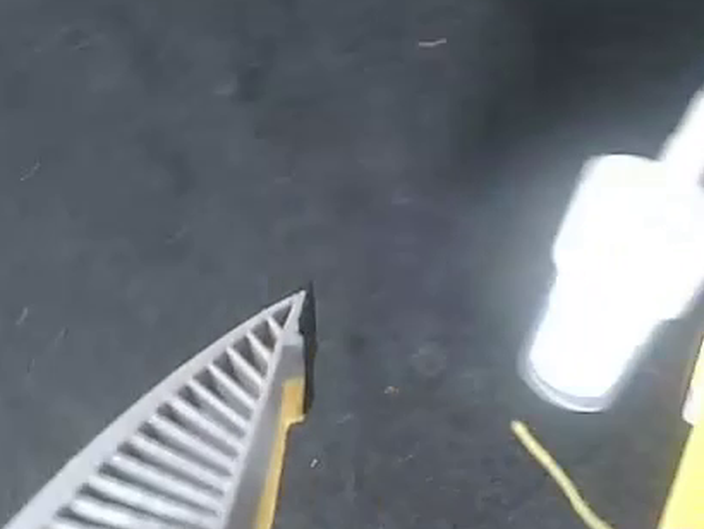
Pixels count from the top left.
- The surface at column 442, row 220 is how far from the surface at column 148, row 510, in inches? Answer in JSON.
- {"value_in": 3.5}
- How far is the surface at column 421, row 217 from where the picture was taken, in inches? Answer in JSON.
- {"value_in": 6.4}
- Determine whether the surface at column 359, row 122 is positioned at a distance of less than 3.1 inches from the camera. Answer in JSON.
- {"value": false}
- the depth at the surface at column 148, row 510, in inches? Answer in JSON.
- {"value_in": 3.6}
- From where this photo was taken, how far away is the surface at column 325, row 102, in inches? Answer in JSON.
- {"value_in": 6.5}
